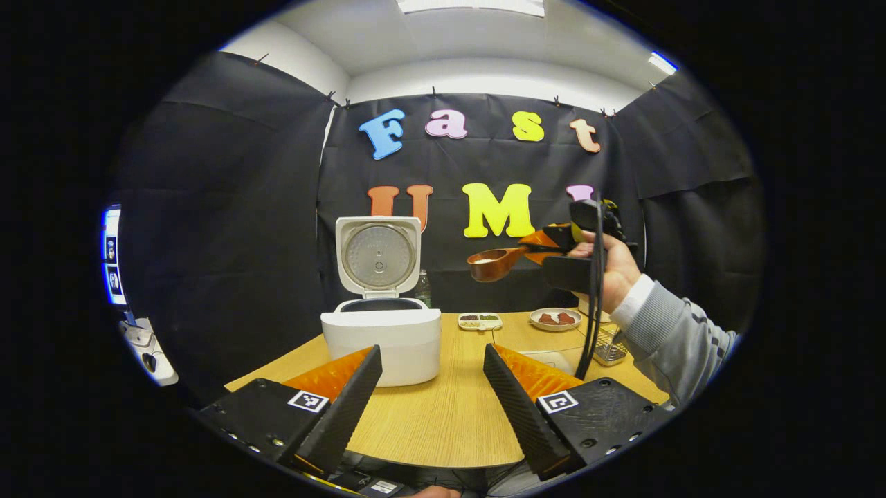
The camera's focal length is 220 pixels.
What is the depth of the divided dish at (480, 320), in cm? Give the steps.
True span ≈ 15.5 cm
Opposite edges: (457, 321), (502, 321)
Span in pixels = 502 - 457 = 45 px
Distance = focal length * true span / span in pixels = 220 * 15.5 / 45 = 75.8 cm
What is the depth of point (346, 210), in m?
0.989
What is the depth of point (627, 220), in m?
0.802
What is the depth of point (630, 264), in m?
0.205
